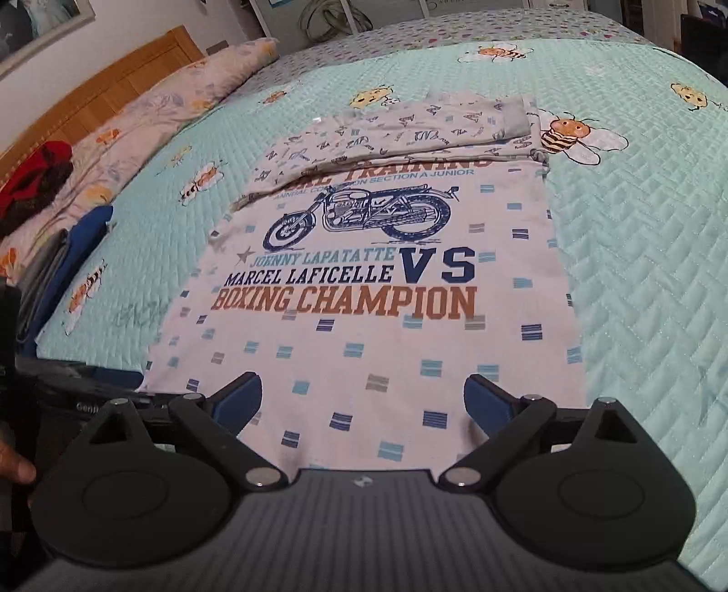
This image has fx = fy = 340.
the spot at pixel (397, 225) camera range = 0.280 meters
the spot at pixel (481, 171) depth (from camera) = 0.289 meters
distance the spot at pixel (395, 39) to the spot at pixel (397, 225) = 1.019 meters
the spot at pixel (634, 397) depth = 0.139 meters
the spot at pixel (344, 584) z-depth = 0.033 meters
the spot at pixel (135, 109) distance to camera = 0.979 meters
camera-to-spot at pixel (426, 389) distance = 0.186 meters
d(the spot at pixel (481, 171), the spot at pixel (426, 389)) = 0.212 meters
